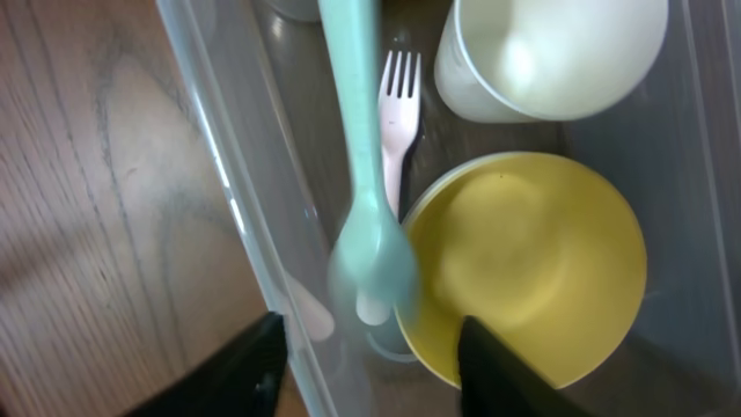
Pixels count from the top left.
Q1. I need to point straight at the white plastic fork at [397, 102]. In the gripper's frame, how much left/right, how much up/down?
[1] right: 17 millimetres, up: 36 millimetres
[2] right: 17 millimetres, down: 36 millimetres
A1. 1

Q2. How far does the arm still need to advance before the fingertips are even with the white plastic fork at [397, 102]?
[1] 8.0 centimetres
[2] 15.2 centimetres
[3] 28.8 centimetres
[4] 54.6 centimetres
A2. 2

